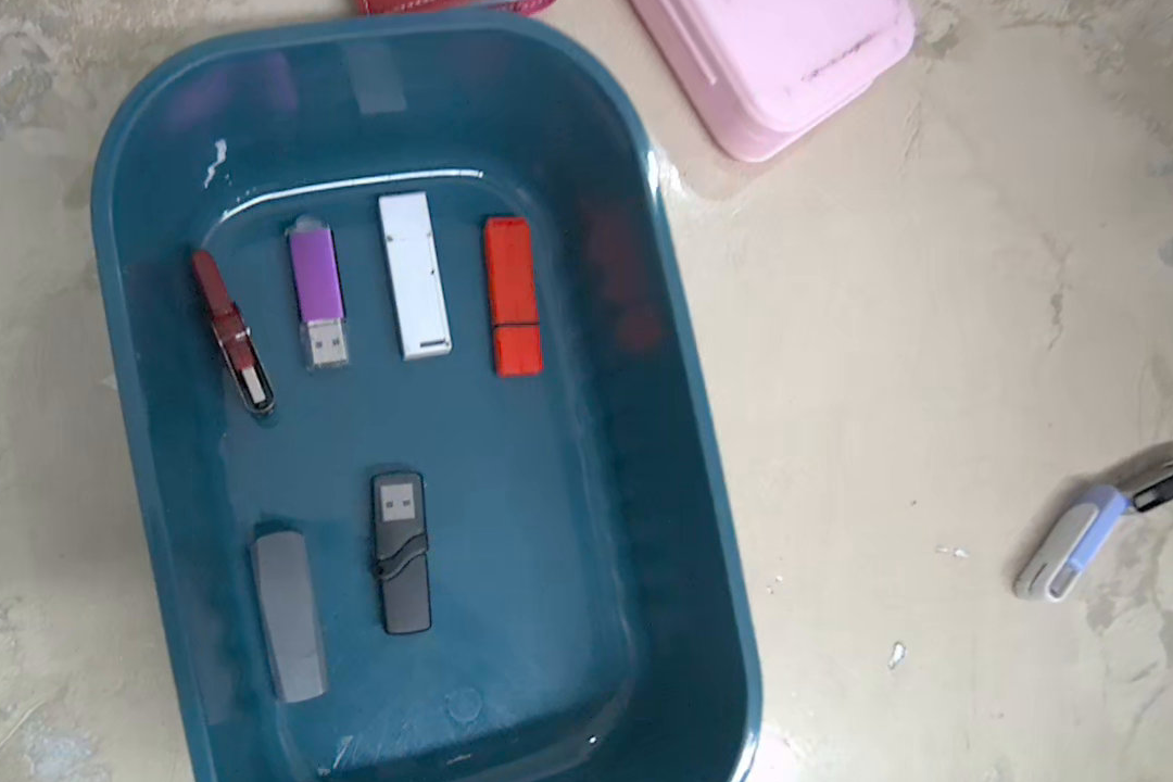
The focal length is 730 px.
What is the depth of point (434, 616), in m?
0.267
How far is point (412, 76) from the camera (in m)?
0.230
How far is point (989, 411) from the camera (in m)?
0.321
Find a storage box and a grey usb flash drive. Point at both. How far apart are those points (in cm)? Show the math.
Storage box: at (681, 519), depth ~ 24.4 cm
Grey usb flash drive: at (290, 617), depth ~ 25.0 cm
Difference across the image ~ 13.6 cm
Depth difference = 25.0 - 24.4 = 0.6 cm
Straight-line distance = sqrt(difference across the image**2 + depth difference**2) = sqrt(13.6**2 + 0.6**2) = 13.6 cm
